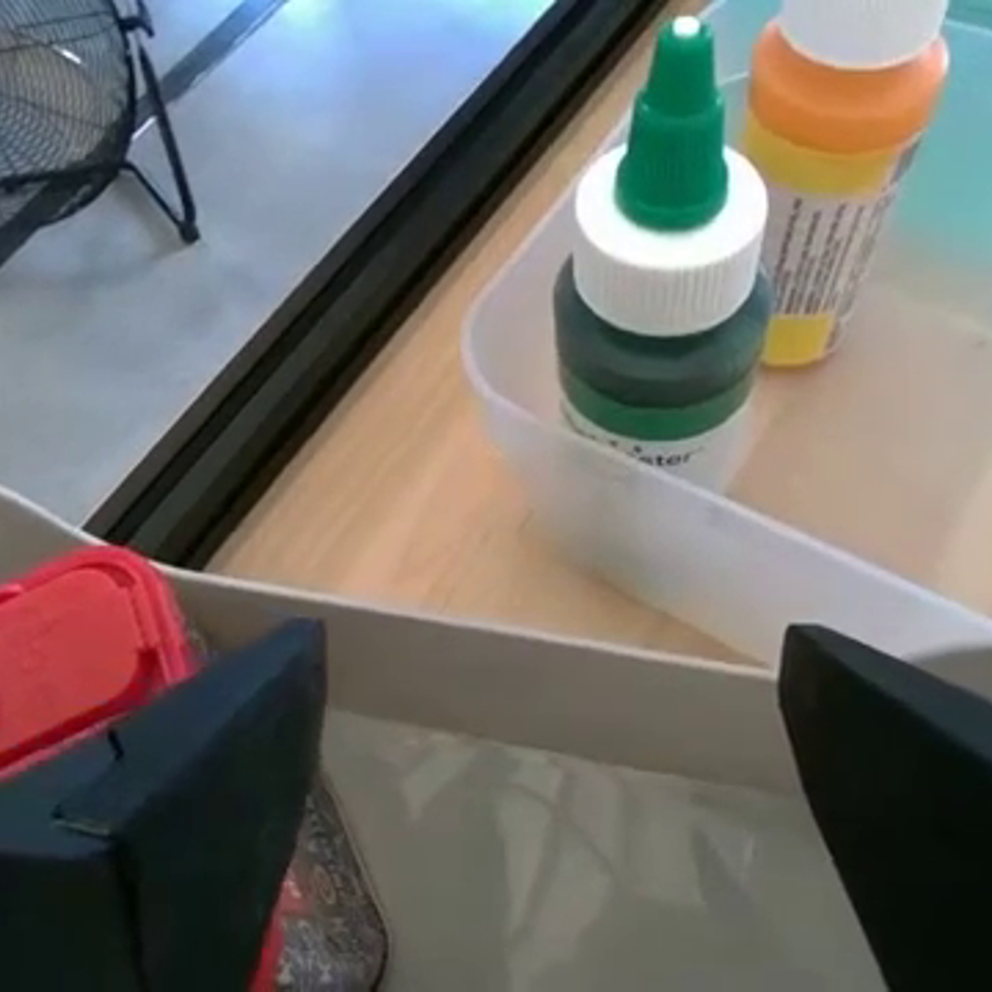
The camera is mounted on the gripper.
Holding the red-capped jar at (20,687) still, which way must the gripper be shifted, right or left as the camera sees it, to end up at the red-capped jar at (20,687)? -> Left.
If the gripper moved sideways into the red-capped jar at (20,687), which side of the gripper, left or right, would trail behind the contact, as the camera sees it? -> Right.
Measuring in pixels up from the bottom edge of the photo, is the orange bottle at (844,166) at a greater height than the red-capped jar at (20,687)? -> Yes.
When the gripper slides sideways to push the orange bottle at (844,166), which side of the gripper leads, right or left, from the camera's view? -> Right.
If we cropped this photo down to only its right half, would the orange bottle at (844,166) still be in it? -> Yes.
Using top-left origin pixel coordinates, which of the green bottle at (662,276) or the red-capped jar at (20,687) has the minimum vertical coordinate? -> The green bottle.
